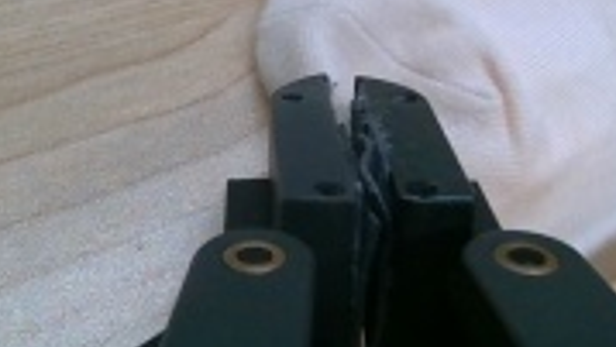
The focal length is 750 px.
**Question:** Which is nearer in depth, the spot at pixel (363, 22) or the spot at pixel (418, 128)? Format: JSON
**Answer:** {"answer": "spot at pixel (418, 128)"}

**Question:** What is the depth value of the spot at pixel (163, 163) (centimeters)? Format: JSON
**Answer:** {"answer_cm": 10.9}

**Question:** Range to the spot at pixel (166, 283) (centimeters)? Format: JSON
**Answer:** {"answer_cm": 10.1}

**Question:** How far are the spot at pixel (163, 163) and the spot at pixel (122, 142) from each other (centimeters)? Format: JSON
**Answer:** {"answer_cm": 0.7}

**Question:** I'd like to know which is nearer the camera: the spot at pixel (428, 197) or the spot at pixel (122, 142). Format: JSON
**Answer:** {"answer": "spot at pixel (428, 197)"}

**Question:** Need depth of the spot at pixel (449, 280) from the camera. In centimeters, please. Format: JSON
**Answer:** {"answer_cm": 8.0}

